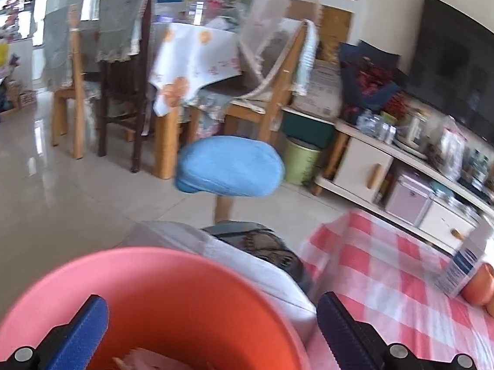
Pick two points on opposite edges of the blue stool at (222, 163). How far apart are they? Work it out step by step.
Physical size ≈ 14.9 cm
Edges: (208, 138), (242, 196)
Apparent size = √((242 - 208)² + (196 - 138)²) = 67 px
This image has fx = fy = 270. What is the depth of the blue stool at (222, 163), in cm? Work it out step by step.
Depth = focal length · physical size / apparent size = 270 · 14.9 / 67 = 60.0 cm
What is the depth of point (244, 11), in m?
0.94
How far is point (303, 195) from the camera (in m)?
1.45
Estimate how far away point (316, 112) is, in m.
1.31
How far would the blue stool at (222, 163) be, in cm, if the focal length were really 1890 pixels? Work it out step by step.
Depth = focal length · physical size / apparent size = 1890 · 14.9 / 67 = 420.3 cm
